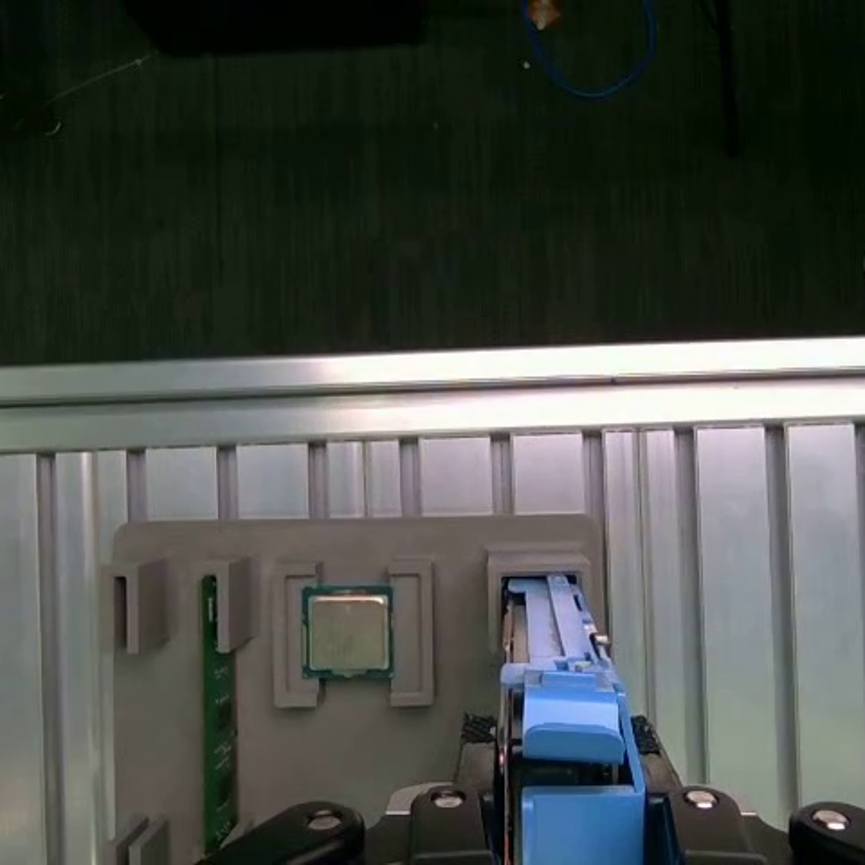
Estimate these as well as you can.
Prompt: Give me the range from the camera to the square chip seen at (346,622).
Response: Relative to the camera, the square chip seen at (346,622) sits at a depth of 11.3 inches.

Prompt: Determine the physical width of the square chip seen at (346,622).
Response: The span of the square chip seen at (346,622) from edge to edge is 1.4 inches.

